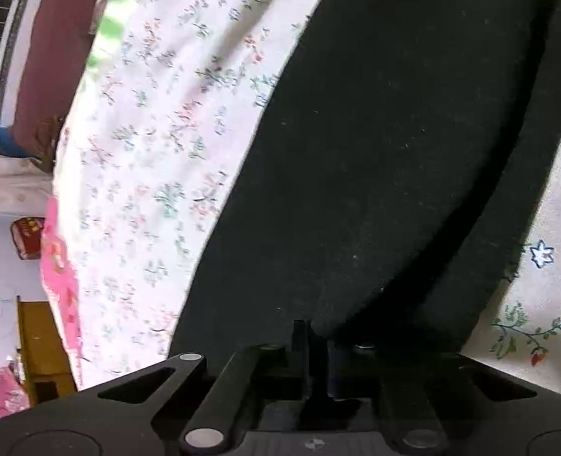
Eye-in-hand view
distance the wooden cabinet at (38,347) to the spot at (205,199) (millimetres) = 1313
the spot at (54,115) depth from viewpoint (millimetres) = 1710
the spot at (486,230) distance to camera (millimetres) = 113
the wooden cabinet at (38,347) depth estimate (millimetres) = 1160
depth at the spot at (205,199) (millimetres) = 301
